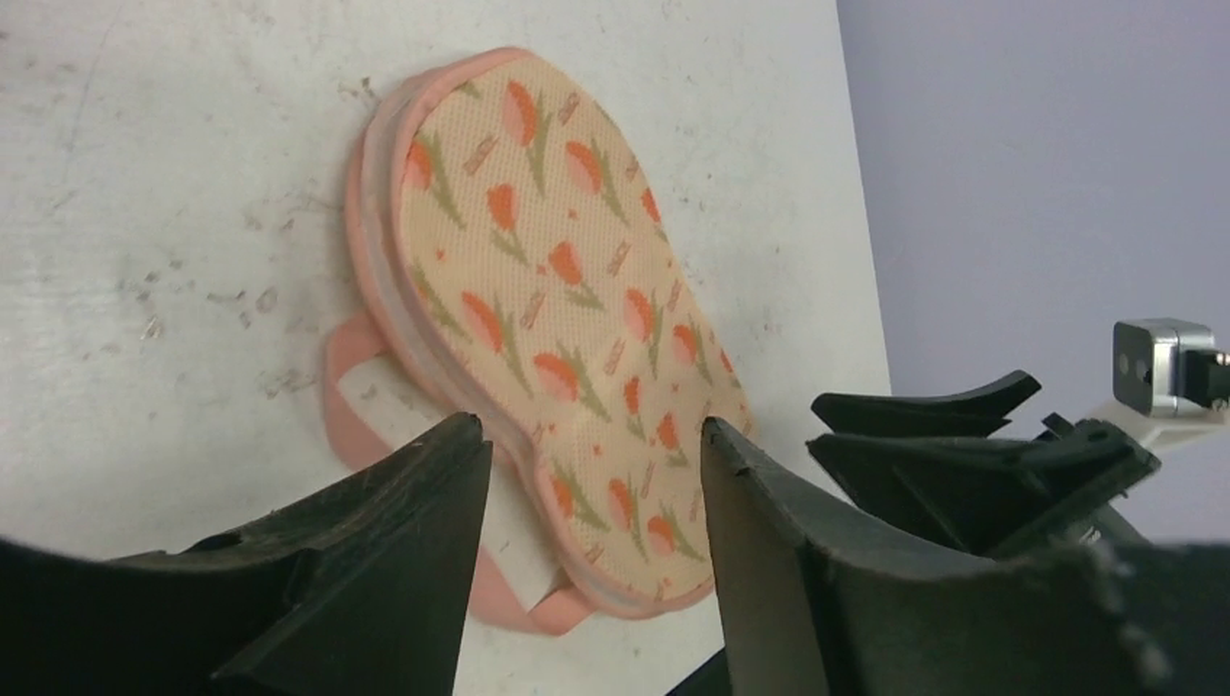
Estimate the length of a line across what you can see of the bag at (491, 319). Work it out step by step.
True size ≈ 27.7 cm
Opposite edges: (388, 97), (631, 618)
Apparent size = √((631 − 388)² + (618 − 97)²) = 575 px
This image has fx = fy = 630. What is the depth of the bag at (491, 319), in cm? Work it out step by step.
Distance = focal length × true size ÷ apparent size = 630 × 27.7 ÷ 575 = 30.3 cm
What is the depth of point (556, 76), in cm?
31.6
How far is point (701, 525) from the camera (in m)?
0.391
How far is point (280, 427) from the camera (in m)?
0.243
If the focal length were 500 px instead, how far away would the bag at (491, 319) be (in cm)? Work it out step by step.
Distance = focal length × true size ÷ apparent size = 500 × 27.7 ÷ 575 = 24.1 cm
